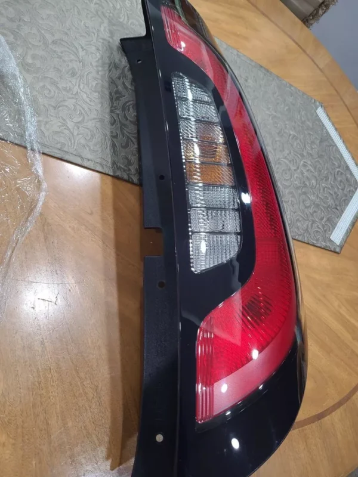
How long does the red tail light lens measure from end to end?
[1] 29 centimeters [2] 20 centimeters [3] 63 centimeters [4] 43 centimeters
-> 4
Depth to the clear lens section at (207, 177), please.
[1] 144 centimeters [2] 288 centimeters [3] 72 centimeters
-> 3
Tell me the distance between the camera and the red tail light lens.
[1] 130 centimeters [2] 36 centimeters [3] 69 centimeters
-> 3
